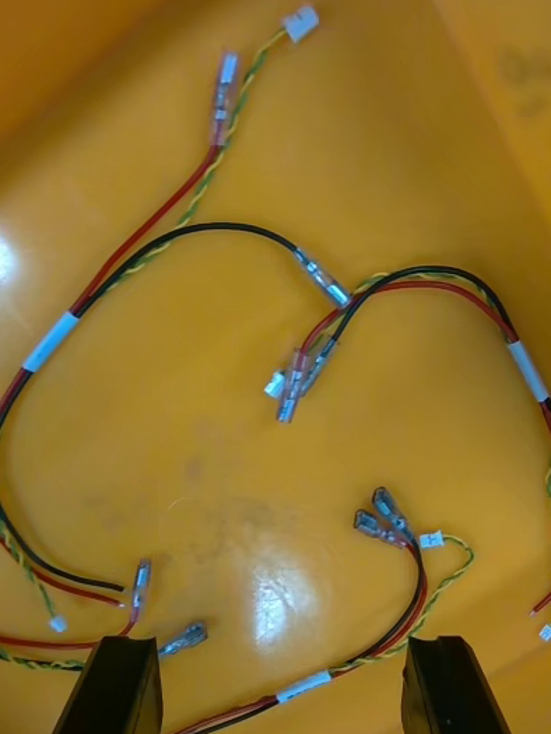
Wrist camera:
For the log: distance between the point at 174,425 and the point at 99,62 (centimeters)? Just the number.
10.6
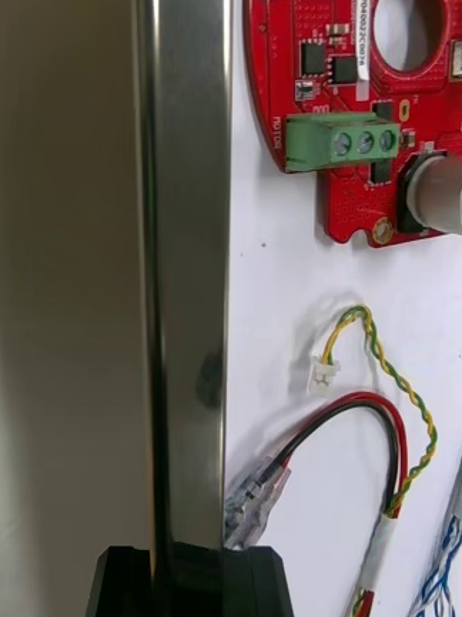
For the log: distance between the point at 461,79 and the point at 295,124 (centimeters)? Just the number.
6.0
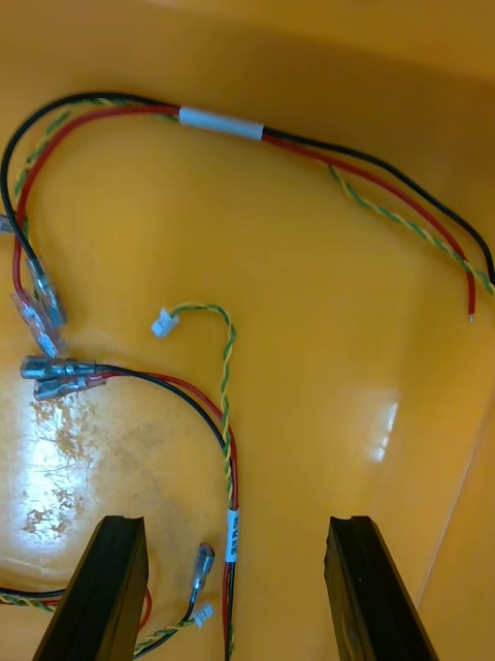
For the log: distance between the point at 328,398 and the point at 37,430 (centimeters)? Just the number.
10.2
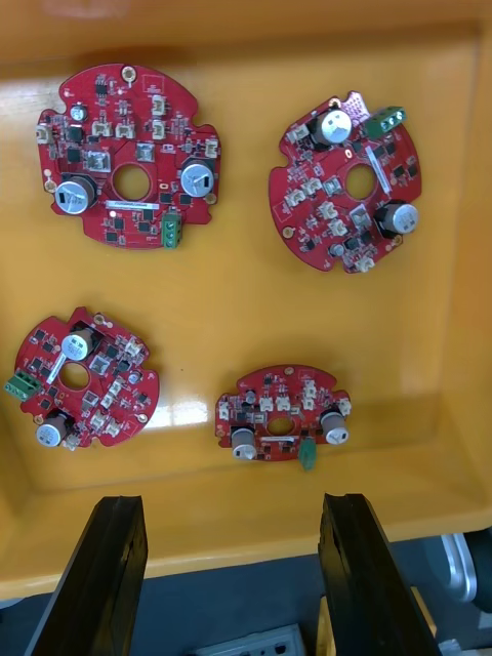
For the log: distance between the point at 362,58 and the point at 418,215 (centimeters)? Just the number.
9.2
